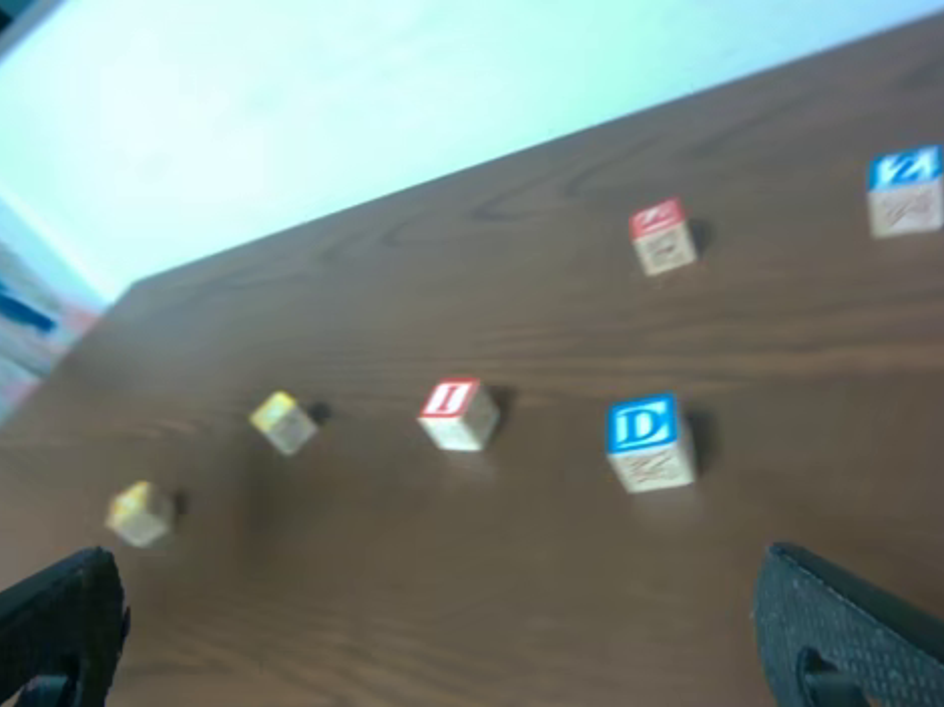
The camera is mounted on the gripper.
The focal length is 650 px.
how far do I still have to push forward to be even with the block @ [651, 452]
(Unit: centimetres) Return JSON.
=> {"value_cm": 16.8}
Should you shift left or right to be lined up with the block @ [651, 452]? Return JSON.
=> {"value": "right"}
